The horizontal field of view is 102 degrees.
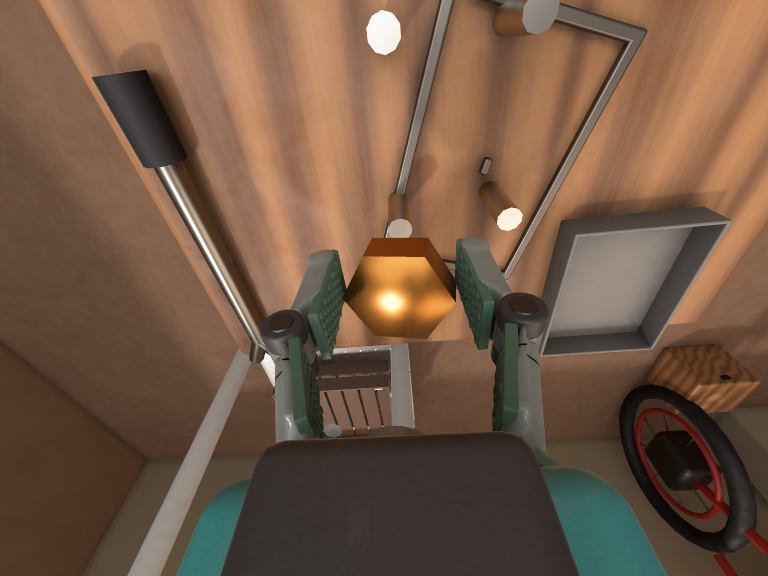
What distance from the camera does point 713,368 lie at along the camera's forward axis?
53.96 inches

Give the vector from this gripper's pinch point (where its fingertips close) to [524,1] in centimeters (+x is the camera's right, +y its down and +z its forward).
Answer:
(5.6, -12.5, 0.3)

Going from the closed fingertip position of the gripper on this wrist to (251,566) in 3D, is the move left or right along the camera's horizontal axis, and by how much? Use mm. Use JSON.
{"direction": "left", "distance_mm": 18}

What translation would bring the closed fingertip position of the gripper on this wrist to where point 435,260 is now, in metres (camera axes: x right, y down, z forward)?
(0.016, -0.009, -0.001)

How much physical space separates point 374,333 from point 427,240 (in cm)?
5.2

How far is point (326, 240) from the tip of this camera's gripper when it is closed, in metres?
0.145

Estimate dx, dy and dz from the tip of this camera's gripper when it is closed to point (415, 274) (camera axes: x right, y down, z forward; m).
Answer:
(0.006, -0.003, -0.010)

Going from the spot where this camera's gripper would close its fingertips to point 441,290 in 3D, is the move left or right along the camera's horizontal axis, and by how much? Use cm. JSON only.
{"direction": "right", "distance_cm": 1.8}

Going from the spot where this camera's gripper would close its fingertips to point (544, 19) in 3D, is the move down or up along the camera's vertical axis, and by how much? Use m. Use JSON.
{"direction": "up", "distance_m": 0.118}

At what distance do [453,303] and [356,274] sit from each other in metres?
0.044

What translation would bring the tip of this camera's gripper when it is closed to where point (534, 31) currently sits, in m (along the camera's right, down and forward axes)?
(0.062, -0.115, 0.006)

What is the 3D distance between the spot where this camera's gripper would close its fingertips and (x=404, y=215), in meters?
0.081

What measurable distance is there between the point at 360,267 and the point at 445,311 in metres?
0.042

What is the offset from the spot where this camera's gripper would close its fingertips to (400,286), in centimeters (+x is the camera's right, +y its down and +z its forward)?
(0.0, 0.2, -0.8)

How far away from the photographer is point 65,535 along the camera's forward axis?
1.672 metres

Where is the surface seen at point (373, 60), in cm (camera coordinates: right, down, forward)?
(-0.6, -13.8, 18.9)

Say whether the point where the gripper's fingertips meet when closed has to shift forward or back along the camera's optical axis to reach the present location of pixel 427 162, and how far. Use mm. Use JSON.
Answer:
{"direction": "forward", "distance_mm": 89}

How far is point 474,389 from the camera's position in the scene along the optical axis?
67.05 inches

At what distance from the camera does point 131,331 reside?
1436mm

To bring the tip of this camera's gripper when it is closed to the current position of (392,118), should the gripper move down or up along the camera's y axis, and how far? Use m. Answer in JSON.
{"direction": "up", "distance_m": 0.111}
